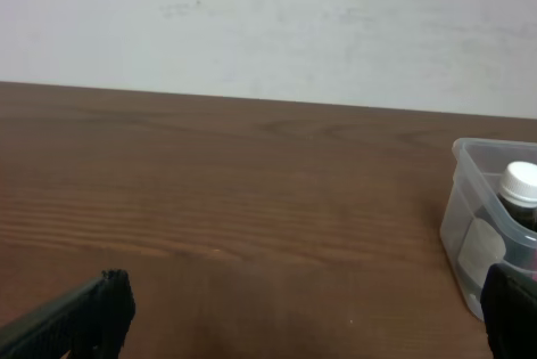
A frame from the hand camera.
Query: How far apart are the fingertips and the white cap located at (527, 180), in metres? Return JSON.
Result: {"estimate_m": 0.222}
